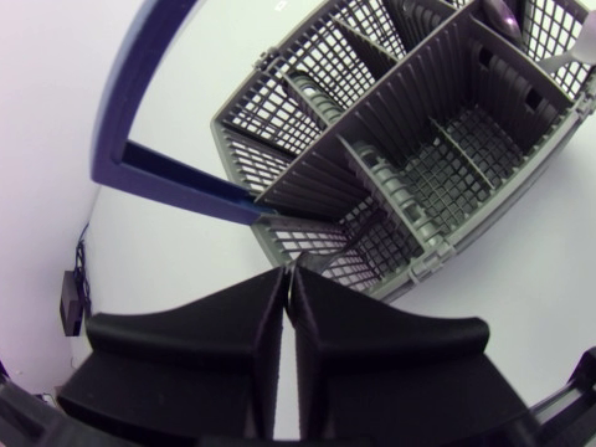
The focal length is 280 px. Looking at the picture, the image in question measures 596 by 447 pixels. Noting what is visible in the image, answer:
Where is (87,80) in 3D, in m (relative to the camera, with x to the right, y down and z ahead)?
(-0.445, -0.295, 0.413)

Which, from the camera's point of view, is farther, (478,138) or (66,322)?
(66,322)

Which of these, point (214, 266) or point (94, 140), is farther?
point (214, 266)

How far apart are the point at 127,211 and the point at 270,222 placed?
1.529 ft

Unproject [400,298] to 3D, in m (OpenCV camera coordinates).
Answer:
(0.083, 0.062, 0.212)

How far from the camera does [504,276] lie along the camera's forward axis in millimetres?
168

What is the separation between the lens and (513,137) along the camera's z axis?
0.505ft

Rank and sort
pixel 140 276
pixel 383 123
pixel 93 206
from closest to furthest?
1. pixel 383 123
2. pixel 140 276
3. pixel 93 206

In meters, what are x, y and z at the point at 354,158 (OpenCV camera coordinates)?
(0.030, -0.034, 0.142)

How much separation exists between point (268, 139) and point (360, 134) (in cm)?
7.9

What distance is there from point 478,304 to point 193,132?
1.349 feet

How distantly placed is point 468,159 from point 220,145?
16.3cm

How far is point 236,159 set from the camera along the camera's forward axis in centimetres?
16.8

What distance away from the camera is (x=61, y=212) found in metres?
0.57

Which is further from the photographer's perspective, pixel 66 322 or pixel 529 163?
pixel 66 322

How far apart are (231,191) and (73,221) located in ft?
2.55

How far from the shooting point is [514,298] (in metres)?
0.16

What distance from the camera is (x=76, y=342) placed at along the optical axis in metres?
0.74

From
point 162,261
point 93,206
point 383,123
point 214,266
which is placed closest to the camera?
point 383,123

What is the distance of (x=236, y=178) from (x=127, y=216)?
0.45 metres

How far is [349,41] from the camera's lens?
158 mm

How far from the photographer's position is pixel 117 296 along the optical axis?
49.5 centimetres

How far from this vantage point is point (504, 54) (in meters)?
0.10
